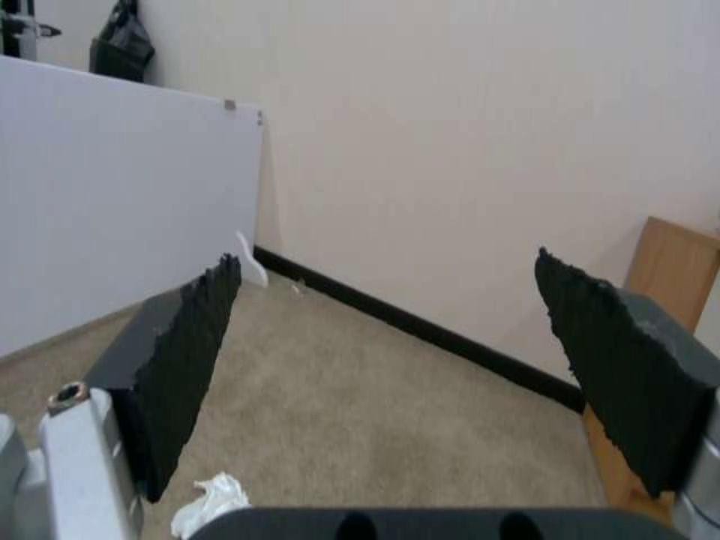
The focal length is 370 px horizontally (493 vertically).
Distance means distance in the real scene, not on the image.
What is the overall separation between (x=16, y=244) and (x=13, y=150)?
0.13 metres

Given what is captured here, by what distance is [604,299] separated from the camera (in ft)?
0.32

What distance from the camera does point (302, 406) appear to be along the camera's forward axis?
0.78 meters

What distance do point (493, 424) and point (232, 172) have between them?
0.92m

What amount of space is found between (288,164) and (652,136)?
1.00 meters

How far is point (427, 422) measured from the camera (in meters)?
0.83

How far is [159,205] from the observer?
0.91 meters

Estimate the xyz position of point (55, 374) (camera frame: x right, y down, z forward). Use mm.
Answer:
(-579, 148, 687)

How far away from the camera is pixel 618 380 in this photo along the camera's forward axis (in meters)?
0.09

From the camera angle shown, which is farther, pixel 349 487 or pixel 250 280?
pixel 250 280

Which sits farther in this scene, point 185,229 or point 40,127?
point 185,229

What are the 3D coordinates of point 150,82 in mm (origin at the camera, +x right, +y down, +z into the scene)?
(-814, -546, 1402)

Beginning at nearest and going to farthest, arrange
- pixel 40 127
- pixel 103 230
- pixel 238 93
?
pixel 40 127
pixel 103 230
pixel 238 93

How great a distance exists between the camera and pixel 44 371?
0.68 m

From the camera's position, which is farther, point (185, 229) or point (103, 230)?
point (185, 229)

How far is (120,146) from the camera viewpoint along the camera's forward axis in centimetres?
78.3

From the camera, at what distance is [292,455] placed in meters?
0.67

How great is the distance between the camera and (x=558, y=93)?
910 mm

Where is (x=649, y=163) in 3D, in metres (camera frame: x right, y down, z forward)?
(0.694, -0.195, 0.875)

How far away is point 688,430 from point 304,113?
1.19 m

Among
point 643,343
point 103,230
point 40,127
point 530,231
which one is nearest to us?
point 643,343

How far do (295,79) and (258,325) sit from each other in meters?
0.59
